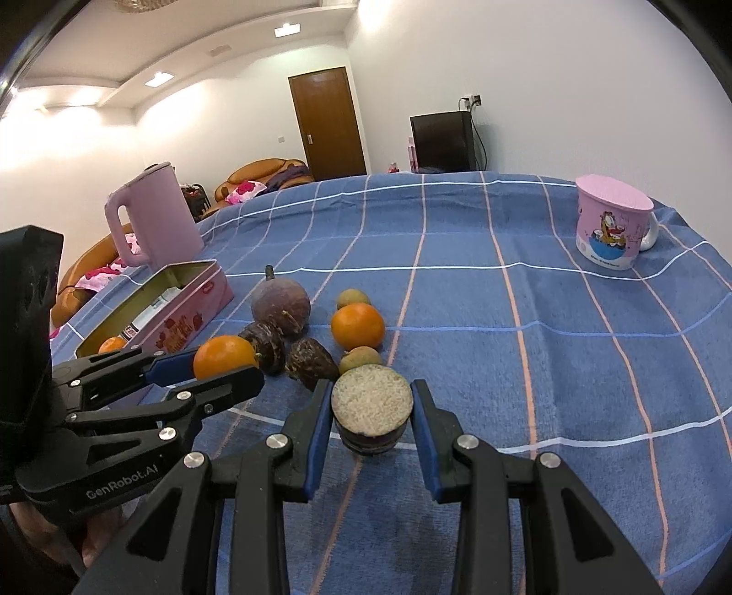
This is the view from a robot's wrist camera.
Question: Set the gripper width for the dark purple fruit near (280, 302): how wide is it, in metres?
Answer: Around 0.05 m.

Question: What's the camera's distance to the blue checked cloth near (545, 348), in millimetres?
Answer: Around 157 mm.

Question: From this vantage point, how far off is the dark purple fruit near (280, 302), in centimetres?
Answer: Around 20 cm.

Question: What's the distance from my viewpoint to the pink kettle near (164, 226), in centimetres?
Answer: Around 42 cm.

